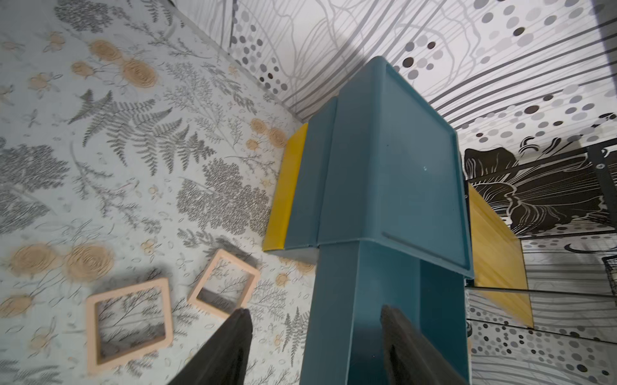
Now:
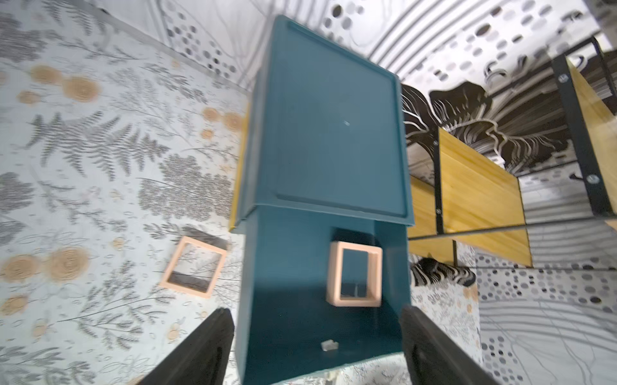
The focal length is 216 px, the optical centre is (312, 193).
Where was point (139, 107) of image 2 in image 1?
[192, 104]
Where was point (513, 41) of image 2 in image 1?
[553, 125]
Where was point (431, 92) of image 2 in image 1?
[466, 150]
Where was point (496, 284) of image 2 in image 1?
[486, 338]
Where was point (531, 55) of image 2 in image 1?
[565, 139]
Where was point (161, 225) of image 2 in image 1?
[196, 232]
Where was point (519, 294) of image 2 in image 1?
[508, 352]
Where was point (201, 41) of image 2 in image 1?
[263, 55]
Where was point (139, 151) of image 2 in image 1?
[185, 149]
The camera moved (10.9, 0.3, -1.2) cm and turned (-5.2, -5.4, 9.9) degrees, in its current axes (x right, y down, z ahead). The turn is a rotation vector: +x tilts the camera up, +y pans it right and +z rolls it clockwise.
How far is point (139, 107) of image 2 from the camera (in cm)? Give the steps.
Same point in image 1: (192, 104)
Lens distortion: small
Without the rotation = (192, 104) rotated by (5.2, 5.4, -9.9) degrees = (199, 106)
Shift in x = 199 - 139 = 60 px
Pixels from centre = 199 - 312 = -113 px
Depth = (focal length × move right - pixels from centre × move ahead) / shift = (216 × 10.9 - (-113) × (-1.2)) / 60 = (2354.4 - 135.6) / 60 = 2218.8 / 60 = 37.0 cm
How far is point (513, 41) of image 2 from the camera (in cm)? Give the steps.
Same point in image 1: (553, 125)
Lens distortion: small, but non-square pixels can throw off triangulation
Depth ≈ 31.5 cm
